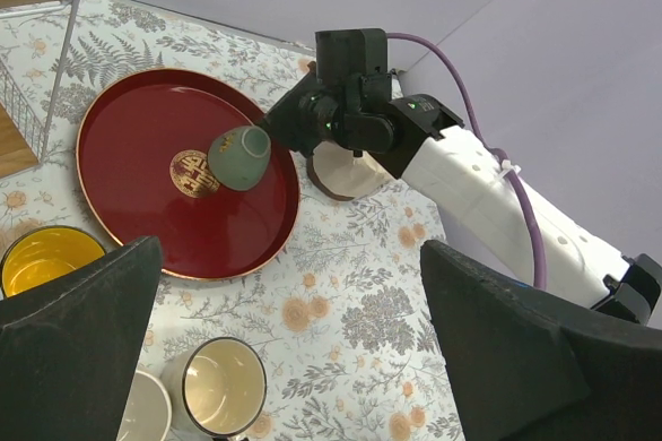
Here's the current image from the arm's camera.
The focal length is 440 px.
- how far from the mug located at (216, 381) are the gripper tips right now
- My estimate: 381 millimeters.
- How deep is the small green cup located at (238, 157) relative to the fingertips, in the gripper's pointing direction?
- 333 millimeters forward.
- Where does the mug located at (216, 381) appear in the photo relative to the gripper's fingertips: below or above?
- The mug located at (216, 381) appears below the gripper's fingertips in the photo.
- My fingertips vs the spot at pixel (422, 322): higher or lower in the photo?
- In the photo, the fingertips appear higher than the spot at pixel (422, 322).
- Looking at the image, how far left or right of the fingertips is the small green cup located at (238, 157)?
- Roughly 74 millimeters to the left.
